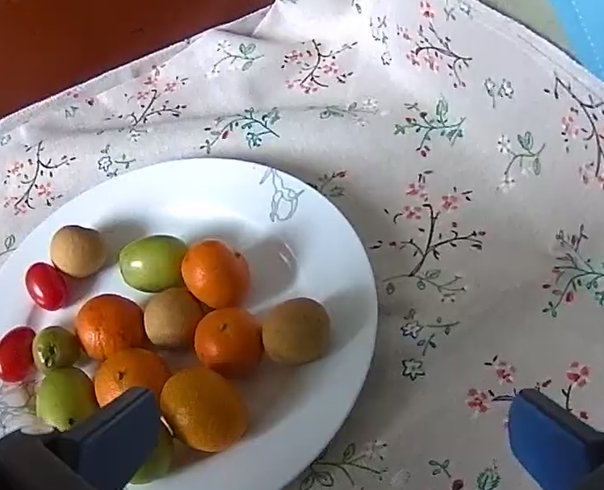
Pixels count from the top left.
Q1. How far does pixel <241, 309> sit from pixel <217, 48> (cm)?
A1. 23.0

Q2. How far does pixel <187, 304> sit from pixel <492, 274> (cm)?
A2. 14.2

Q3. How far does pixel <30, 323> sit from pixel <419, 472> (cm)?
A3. 20.5

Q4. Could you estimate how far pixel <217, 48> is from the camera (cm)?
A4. 41.0

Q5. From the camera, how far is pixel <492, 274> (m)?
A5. 0.276

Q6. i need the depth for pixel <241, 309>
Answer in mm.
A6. 256

